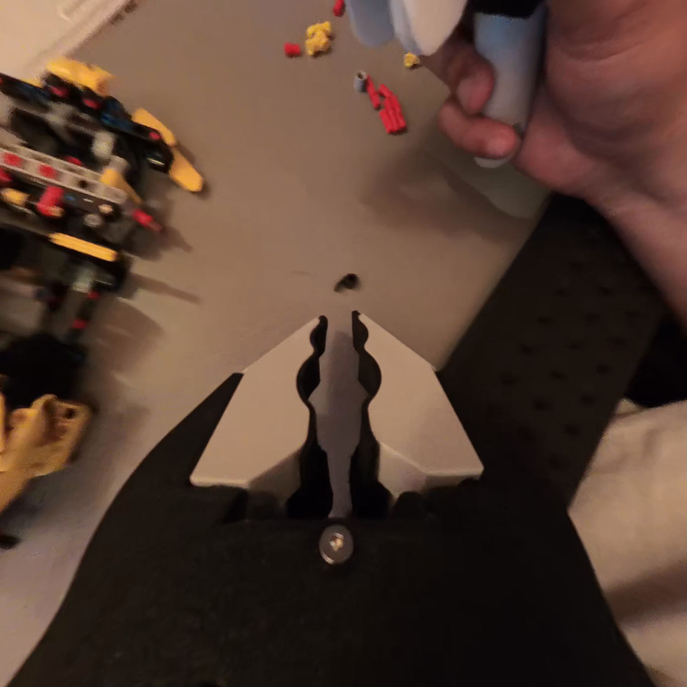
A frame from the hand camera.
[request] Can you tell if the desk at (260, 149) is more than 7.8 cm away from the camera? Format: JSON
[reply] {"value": true}
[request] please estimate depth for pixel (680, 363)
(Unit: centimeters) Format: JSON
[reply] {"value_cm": 21.8}
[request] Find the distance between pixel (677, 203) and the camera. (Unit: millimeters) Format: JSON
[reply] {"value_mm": 147}
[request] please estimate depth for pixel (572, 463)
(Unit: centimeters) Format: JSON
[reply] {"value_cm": 15.9}
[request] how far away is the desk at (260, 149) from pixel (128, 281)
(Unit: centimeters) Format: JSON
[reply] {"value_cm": 11.4}
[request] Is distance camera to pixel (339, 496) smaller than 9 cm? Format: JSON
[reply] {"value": false}
